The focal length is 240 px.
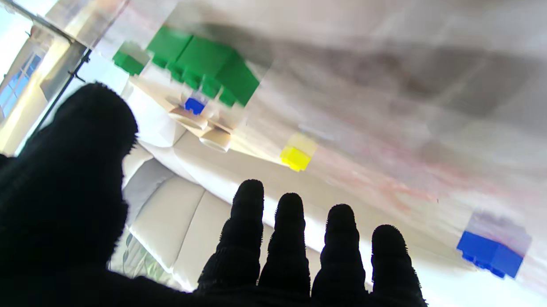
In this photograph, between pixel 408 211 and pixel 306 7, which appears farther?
pixel 408 211

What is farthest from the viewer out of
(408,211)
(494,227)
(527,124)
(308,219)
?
(308,219)

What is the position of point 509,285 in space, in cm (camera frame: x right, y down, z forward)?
(34.5, 19.4, 34.6)

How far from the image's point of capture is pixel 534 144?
0.228 feet

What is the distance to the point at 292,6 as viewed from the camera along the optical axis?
7.1cm

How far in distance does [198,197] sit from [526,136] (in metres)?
0.644

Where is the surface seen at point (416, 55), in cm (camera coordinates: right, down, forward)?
(3.7, -2.6, 6.3)

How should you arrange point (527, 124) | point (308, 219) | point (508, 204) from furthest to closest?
point (308, 219)
point (508, 204)
point (527, 124)

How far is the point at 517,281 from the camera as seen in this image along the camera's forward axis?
0.337 m

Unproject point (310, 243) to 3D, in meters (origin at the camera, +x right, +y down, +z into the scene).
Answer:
(0.072, 0.177, 0.474)

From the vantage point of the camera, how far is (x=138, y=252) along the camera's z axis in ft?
2.071

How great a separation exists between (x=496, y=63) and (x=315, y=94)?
7.3 centimetres

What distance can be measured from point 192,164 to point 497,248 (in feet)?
2.144

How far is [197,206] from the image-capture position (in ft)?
2.070

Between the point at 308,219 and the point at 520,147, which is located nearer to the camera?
the point at 520,147

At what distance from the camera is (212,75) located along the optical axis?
0.114m

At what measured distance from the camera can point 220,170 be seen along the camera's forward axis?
25.40 inches

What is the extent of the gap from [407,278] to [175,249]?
594 mm

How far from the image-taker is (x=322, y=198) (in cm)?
49.6

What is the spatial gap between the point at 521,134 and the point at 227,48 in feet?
0.380

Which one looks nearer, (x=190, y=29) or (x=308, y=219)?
(x=190, y=29)

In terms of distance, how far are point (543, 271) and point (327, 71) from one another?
0.273 metres

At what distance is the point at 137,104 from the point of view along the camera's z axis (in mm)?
896
